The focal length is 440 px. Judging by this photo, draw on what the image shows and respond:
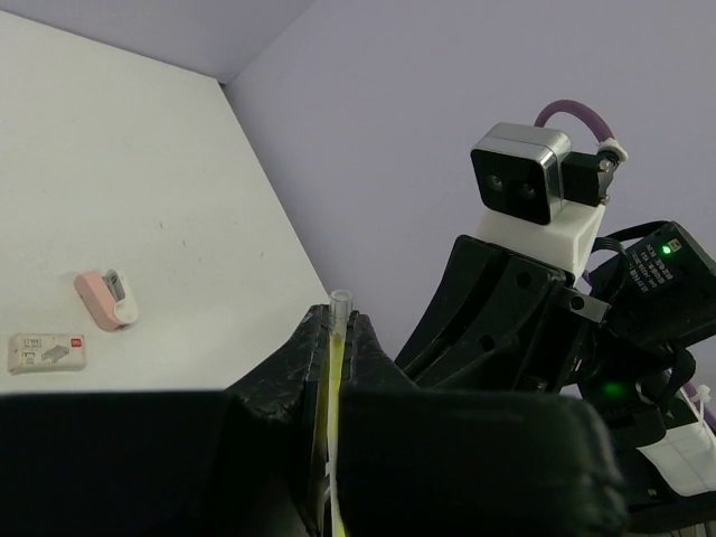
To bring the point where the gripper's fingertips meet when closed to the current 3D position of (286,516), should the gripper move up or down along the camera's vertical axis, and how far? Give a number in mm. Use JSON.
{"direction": "down", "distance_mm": 22}

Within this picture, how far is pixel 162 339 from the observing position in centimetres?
49.1

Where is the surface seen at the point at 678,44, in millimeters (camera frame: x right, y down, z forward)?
(428, -305, 581)

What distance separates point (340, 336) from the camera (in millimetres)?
128

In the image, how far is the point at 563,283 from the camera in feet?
0.649

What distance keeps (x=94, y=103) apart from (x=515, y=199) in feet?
1.900

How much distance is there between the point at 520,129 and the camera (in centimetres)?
20.8

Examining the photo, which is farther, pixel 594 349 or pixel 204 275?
pixel 204 275

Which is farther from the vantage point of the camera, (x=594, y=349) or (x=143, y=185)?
(x=143, y=185)

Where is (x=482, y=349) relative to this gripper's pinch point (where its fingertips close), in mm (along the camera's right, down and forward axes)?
(61, 17, 44)

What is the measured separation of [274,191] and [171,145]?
0.804 ft

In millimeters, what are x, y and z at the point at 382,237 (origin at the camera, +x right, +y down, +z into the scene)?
(44, -64, 804)

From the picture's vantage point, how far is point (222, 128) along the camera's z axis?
30.80 inches

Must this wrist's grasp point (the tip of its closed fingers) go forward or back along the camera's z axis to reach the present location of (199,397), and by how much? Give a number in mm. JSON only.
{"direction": "back", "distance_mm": 115}

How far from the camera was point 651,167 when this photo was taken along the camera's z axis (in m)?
0.617

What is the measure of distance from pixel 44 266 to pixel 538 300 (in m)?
0.447

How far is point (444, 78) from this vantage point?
2.337ft

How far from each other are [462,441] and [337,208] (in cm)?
81.0

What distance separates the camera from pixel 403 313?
0.813 m

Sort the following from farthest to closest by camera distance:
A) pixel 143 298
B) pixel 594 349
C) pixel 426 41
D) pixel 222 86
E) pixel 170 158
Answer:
pixel 222 86
pixel 426 41
pixel 170 158
pixel 143 298
pixel 594 349

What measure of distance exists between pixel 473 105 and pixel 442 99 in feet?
0.175

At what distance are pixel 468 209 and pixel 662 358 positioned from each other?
1.632 ft

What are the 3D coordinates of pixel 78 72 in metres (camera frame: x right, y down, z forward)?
(-0.367, -0.263, 0.571)

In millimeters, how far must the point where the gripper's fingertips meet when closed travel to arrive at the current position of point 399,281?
660

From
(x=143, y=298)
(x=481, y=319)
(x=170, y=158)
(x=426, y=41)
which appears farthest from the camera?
(x=426, y=41)

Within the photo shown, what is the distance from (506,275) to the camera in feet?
0.659

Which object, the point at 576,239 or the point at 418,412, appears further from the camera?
the point at 576,239
